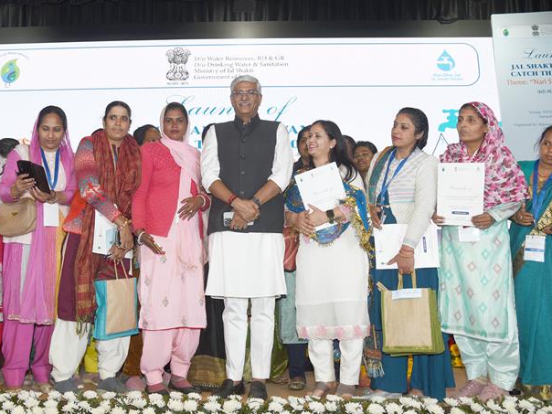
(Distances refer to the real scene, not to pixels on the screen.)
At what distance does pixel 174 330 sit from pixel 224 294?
0.45 metres

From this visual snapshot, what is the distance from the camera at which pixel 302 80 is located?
564 centimetres

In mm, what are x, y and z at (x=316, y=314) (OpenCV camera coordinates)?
(223, 593, 2890)

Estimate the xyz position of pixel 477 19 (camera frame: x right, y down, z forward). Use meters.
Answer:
(2.23, -2.08, 5.84)

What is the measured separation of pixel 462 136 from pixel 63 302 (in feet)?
8.24

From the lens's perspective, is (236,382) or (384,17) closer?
(236,382)

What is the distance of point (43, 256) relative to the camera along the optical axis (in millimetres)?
3136

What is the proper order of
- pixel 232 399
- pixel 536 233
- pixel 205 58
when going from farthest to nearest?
pixel 205 58 > pixel 536 233 > pixel 232 399

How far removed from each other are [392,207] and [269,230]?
0.71 m

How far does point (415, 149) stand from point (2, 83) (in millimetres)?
4773

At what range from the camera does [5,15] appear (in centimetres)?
604

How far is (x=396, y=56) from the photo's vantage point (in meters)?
5.68

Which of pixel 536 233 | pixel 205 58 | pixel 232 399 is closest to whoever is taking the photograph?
pixel 232 399

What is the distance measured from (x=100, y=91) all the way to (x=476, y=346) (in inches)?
178

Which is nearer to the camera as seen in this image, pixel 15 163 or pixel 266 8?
pixel 15 163

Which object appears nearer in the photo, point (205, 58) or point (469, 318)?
point (469, 318)

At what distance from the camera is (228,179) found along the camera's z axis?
3.00m

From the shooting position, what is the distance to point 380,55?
5683 millimetres

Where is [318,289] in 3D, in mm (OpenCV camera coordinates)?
(233, 452, 2890)

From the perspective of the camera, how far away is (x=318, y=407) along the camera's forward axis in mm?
2446

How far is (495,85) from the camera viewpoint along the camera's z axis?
5.68 meters

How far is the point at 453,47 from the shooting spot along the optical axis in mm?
5694

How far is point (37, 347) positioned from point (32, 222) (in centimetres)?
78
